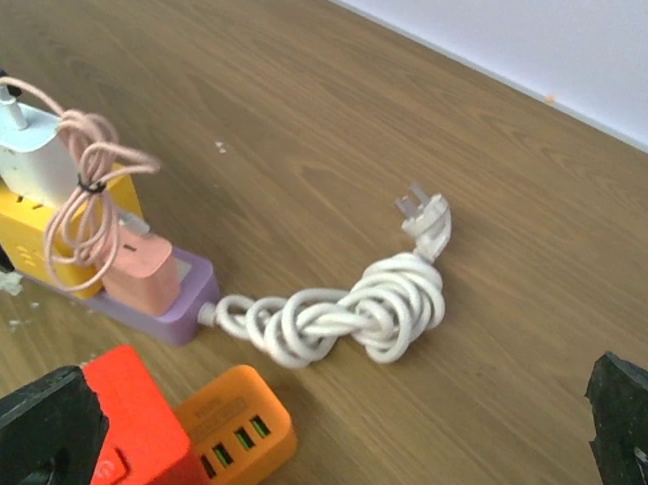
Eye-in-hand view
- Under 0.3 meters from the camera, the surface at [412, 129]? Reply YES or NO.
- NO
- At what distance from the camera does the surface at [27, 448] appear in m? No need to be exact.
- 0.08 meters
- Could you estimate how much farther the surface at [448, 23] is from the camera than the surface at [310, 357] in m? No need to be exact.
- 0.24 meters
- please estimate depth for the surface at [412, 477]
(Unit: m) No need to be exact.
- 0.28 meters
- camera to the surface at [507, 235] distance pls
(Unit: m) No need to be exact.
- 0.38 meters
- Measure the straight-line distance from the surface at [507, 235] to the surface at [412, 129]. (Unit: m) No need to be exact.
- 0.14 meters
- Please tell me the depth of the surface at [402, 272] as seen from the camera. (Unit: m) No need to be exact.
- 0.32 meters
